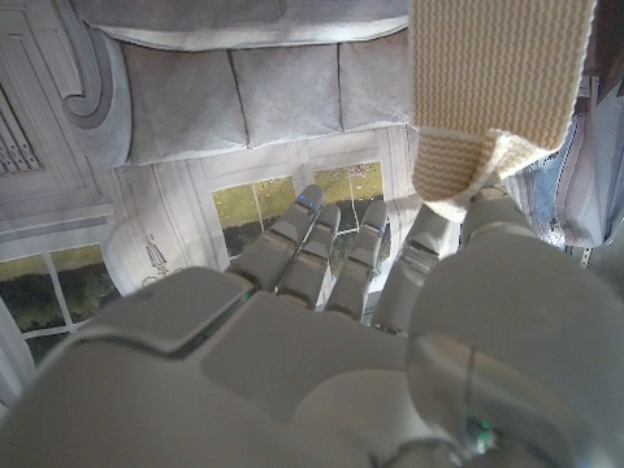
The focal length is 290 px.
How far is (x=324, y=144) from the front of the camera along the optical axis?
0.60 metres

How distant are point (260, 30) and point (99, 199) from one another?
37.3 cm

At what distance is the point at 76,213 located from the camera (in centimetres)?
55.3

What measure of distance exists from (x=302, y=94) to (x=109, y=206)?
1.227ft

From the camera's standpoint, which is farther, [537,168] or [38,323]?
[537,168]

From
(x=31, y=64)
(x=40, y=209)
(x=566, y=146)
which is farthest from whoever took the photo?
(x=566, y=146)

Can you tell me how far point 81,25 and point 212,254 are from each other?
1.194 feet

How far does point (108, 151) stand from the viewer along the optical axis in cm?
53.5

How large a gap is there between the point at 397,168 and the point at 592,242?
2.590 ft

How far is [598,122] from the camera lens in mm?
723

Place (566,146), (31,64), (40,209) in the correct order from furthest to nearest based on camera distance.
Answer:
(566,146), (40,209), (31,64)

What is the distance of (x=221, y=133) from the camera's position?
53.1cm

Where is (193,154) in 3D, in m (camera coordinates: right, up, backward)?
(-0.195, 0.124, -0.534)

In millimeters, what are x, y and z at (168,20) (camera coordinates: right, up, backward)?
(-215, 305, -500)

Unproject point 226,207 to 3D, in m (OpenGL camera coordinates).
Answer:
(-0.158, 0.047, -0.597)

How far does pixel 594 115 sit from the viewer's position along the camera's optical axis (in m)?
0.71

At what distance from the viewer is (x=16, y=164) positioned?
0.53 m

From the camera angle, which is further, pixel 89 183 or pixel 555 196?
pixel 555 196

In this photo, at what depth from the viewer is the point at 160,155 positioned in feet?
1.75

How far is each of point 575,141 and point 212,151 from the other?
923 millimetres

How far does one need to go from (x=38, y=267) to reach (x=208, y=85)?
1.319 ft

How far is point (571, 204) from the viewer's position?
773 mm

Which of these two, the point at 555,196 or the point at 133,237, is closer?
the point at 133,237
